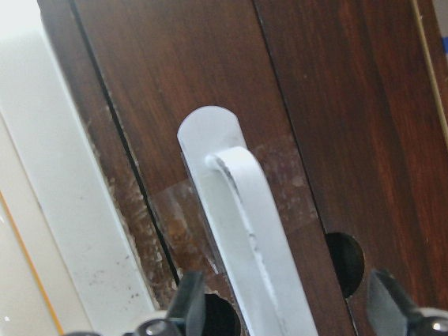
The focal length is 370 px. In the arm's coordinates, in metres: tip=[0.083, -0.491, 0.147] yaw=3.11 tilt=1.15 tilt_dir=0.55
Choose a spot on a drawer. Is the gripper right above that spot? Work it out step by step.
Drawer: at (341, 120)
Spot straight below the gripper: (285, 278)
Gap right in the image: about -0.056 m (measured in the arm's xy plane; from this camera angle, the point appears right of the landing spot)
Gap up in the image: about 0.028 m
Image right, in the arm's axes = (cos(yaw), sin(yaw)) = (cos(3.11), sin(3.11)) = (-1.000, 0.032)
Image up, in the arm's axes = (-sin(yaw), cos(yaw)) = (-0.032, -1.000)
Move = gap right * image right + gap up * image up = -0.056 * (-1.000, 0.032) + 0.028 * (-0.032, -1.000) = (0.055, -0.030) m
Goal = tip + move = (0.083, -0.491) + (0.055, -0.030) = (0.138, -0.521) m
Distance to move = sqrt(0.055^2 + (-0.030)^2) = 0.063 m
Lined up (within 0.02 m)? 0.063 >= 0.02, so no
